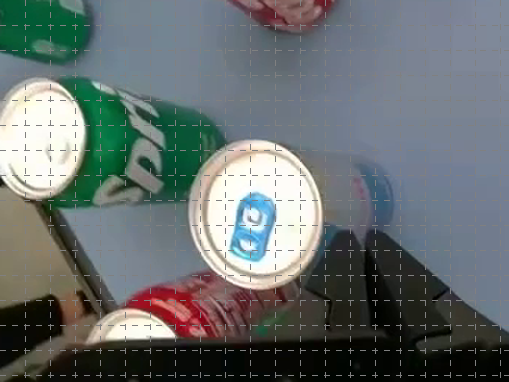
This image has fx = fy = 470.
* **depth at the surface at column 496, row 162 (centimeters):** 23.3
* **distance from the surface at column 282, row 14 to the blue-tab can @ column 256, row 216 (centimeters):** 14.8
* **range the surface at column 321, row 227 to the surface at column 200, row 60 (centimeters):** 20.8
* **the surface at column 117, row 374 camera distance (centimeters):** 3.9
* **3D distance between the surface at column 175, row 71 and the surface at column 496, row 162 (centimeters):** 22.0
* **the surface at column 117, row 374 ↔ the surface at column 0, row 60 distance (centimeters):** 45.0
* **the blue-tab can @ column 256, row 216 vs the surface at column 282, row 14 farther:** surface at column 282, row 14
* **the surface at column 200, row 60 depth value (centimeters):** 32.5
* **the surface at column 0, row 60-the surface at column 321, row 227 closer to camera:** surface at column 321, row 227
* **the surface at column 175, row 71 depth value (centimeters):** 33.6
